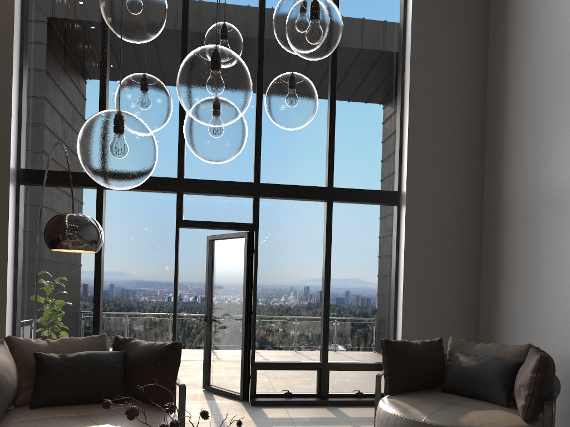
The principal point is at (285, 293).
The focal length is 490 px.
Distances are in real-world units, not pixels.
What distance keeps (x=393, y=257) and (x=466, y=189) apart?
3.80 ft

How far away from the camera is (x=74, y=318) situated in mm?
5393

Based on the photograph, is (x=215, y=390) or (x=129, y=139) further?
(x=215, y=390)

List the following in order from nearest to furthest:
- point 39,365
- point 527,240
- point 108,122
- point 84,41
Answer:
point 108,122 → point 39,365 → point 527,240 → point 84,41

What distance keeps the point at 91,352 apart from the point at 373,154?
12.9 feet

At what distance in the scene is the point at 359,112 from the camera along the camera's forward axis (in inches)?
229

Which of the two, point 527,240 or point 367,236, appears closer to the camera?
point 527,240

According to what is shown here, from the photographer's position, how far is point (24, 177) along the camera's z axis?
5208 millimetres

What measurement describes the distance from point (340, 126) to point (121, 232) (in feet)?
9.29

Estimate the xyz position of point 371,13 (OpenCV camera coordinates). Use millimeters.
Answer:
(1028, -3348, 5825)

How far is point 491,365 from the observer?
13.5ft

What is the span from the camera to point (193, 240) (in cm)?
2268

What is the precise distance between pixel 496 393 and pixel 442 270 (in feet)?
6.64

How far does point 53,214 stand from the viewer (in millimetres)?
5351

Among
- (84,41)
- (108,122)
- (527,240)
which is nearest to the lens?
(108,122)

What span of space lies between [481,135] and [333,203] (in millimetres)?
1910

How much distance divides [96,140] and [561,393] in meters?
4.45

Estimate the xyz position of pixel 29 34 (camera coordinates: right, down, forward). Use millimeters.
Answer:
(-2783, -2810, 5300)

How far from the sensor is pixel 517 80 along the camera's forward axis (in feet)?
16.9

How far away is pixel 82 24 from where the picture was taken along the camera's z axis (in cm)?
537

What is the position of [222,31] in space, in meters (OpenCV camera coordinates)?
(-0.26, -1.09, 2.02)

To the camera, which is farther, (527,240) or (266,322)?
(266,322)

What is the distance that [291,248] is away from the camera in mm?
5722
